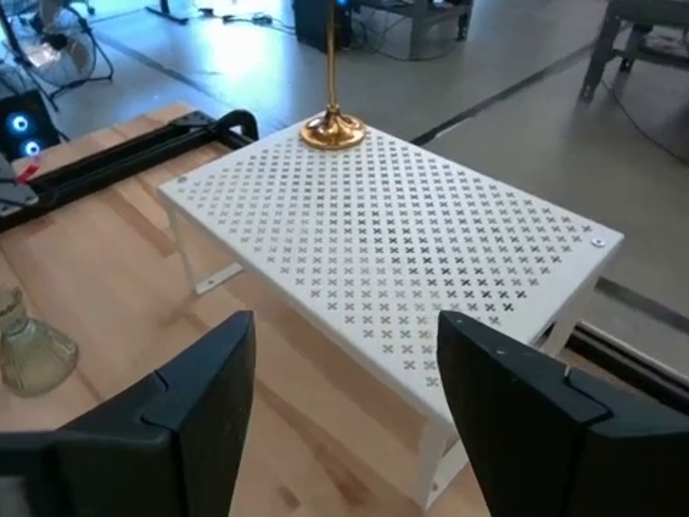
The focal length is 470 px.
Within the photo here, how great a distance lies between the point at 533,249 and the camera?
1.144ft

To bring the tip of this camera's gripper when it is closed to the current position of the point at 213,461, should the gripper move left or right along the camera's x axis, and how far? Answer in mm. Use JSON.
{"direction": "left", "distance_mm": 24}

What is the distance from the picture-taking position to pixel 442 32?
11.440 ft

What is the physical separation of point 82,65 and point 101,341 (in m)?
3.237

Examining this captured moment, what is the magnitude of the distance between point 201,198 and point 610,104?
9.853 feet

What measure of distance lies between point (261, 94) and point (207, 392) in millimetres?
3060

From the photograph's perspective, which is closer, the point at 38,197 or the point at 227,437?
the point at 227,437

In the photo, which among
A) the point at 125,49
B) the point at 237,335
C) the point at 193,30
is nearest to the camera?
the point at 237,335

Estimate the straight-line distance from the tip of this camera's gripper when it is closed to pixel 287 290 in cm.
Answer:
21.3

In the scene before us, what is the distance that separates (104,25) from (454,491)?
4.885m

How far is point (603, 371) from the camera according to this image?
0.434m

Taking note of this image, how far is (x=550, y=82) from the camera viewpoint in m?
2.979

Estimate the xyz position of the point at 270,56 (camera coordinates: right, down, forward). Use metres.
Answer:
(-0.544, -1.474, 3.352)

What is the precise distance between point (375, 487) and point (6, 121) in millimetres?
2177

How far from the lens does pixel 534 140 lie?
246.0 cm

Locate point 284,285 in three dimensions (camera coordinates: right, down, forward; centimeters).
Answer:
(-4.2, 1.8, 32.2)

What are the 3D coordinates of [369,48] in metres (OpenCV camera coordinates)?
(0.183, -1.573, 3.480)

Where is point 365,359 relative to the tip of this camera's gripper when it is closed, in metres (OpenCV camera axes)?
(0.009, 0.043, 0.172)

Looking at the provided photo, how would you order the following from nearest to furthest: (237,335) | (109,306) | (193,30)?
(237,335) → (109,306) → (193,30)

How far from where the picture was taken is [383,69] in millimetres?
3180

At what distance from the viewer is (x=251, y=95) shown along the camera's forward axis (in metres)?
2.879

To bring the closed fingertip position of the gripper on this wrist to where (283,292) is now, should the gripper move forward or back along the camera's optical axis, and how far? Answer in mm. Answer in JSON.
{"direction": "forward", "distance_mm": 213}

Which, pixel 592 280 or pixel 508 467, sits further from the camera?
pixel 592 280

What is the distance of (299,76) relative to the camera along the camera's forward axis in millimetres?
3077

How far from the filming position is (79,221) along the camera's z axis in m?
0.597

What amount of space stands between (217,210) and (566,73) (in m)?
3.315

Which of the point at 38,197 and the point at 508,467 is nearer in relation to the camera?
the point at 508,467
